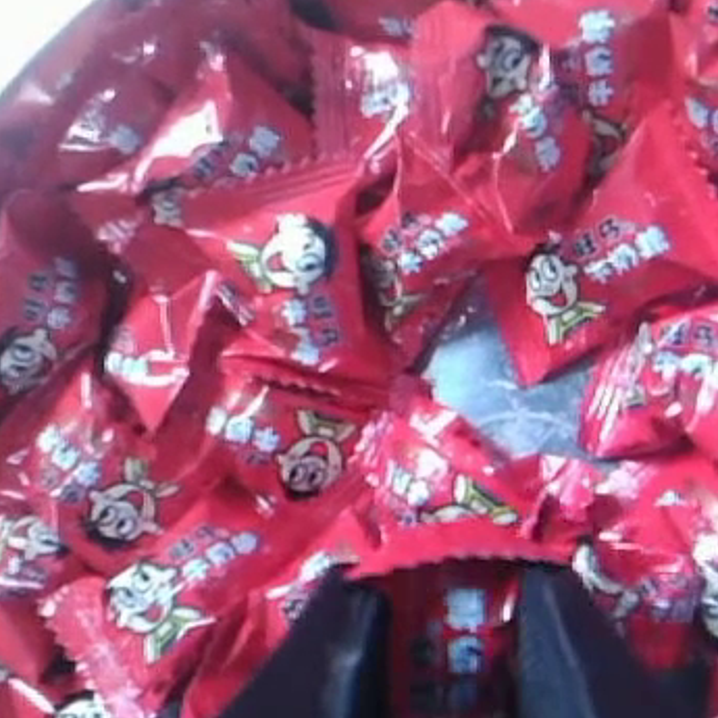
From the wrist camera view, how far is the red candy at (36, 317) from the fingertips? A rough figure will do.
about 4 inches
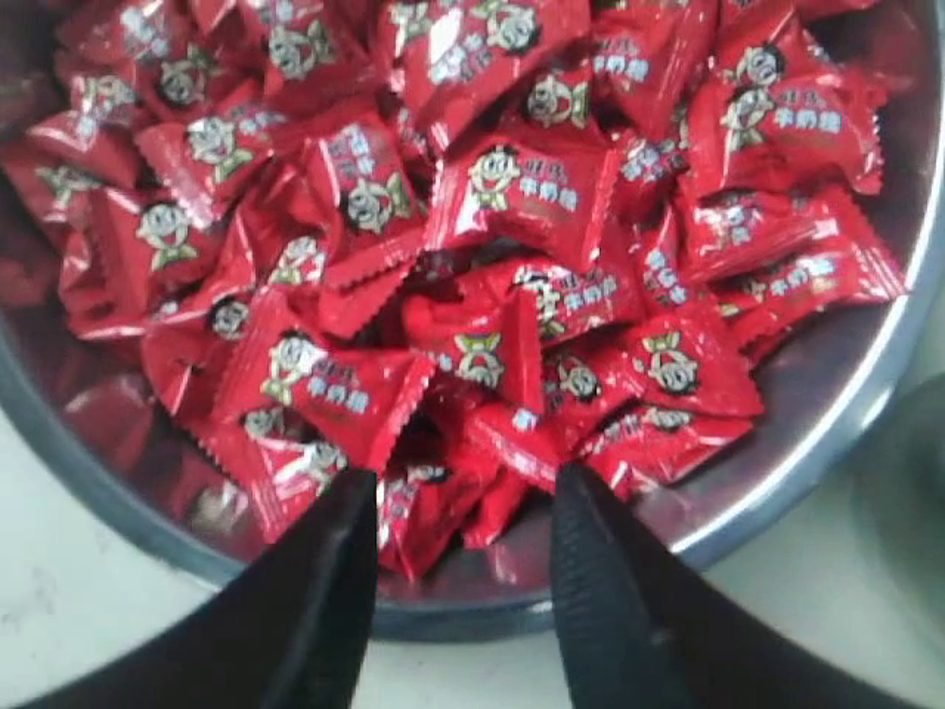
From the wrist camera view, how far is the steel bowl at (80, 406) from the fingertips? A rough figure will do.
about 4 inches
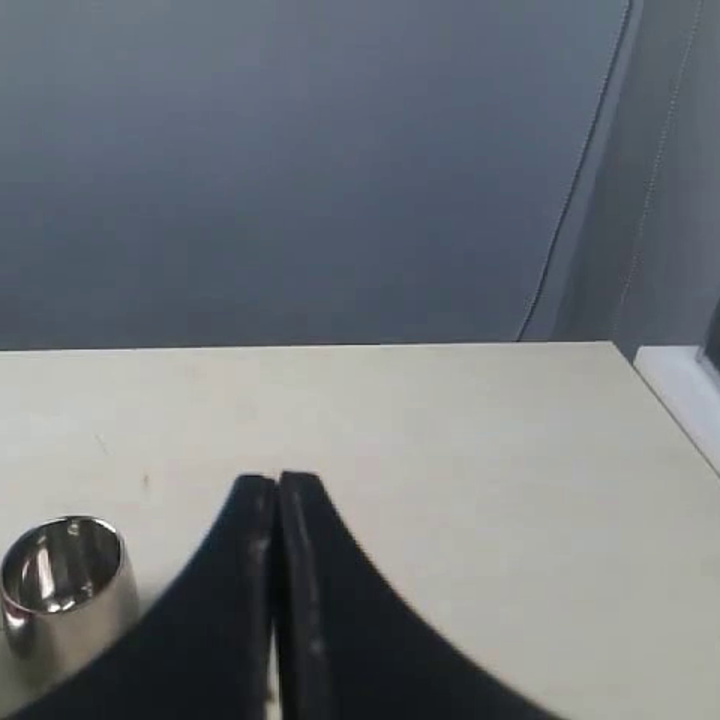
From the wrist camera view, how far is the small steel cup at (68, 591) from the fingertips? A rough figure will do.
about 14 inches
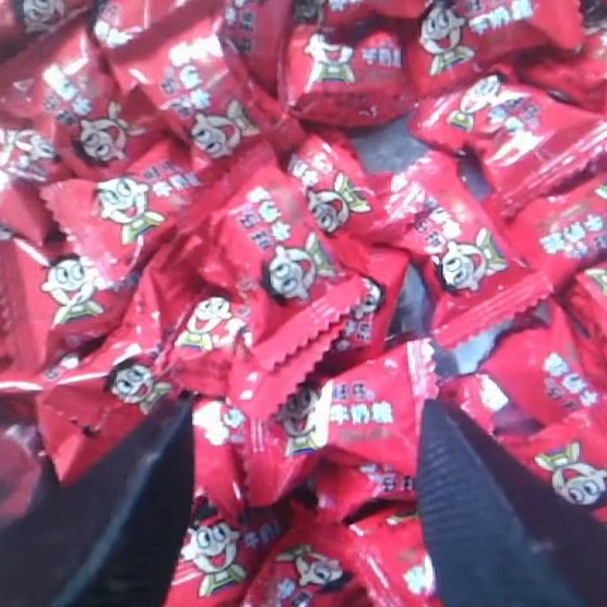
From the wrist camera view, how far is the red candy at (342, 85) from the fingertips? A rough figure will do.
about 3 inches
